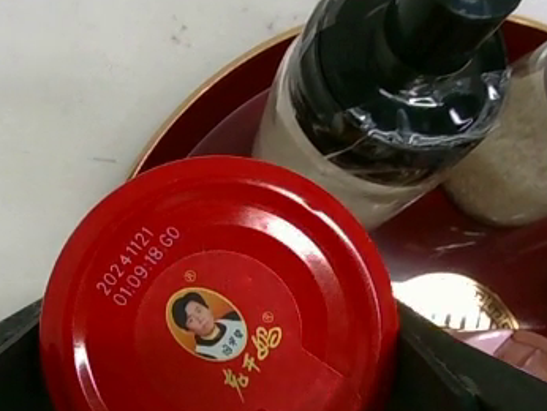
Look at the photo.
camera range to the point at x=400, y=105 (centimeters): 16.0
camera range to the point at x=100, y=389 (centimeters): 10.8
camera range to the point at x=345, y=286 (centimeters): 11.9
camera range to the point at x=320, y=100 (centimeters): 16.5
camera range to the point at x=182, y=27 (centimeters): 28.3
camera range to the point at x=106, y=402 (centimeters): 10.8
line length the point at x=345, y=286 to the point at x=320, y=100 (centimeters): 6.3
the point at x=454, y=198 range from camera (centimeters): 27.4
